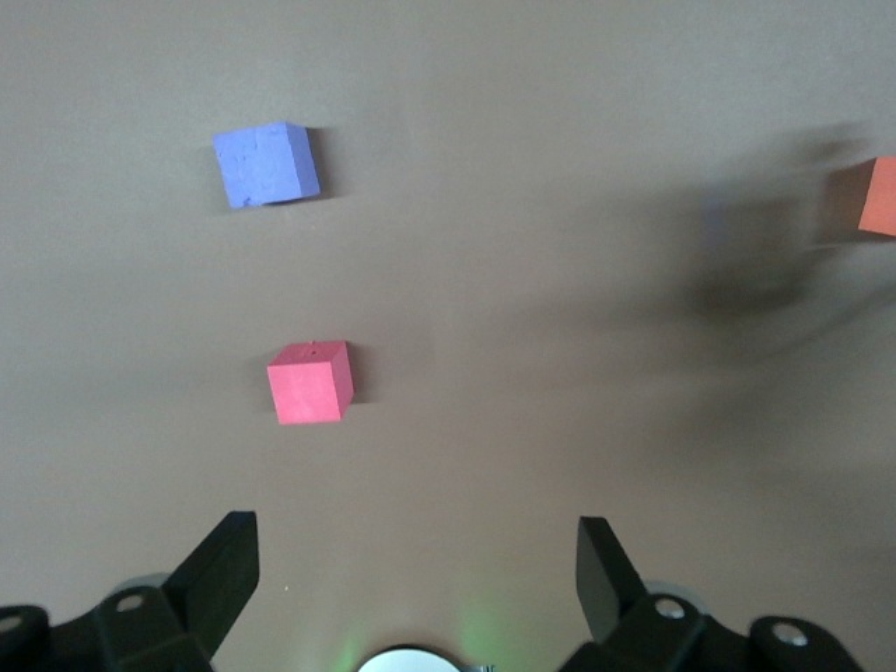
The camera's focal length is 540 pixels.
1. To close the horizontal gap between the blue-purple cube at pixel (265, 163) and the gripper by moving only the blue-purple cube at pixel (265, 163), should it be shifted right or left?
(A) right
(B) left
A
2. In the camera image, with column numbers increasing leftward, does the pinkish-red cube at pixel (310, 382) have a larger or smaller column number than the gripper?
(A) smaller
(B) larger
B
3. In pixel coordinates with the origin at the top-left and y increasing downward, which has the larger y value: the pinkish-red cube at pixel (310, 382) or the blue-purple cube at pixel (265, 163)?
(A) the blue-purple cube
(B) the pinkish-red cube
B
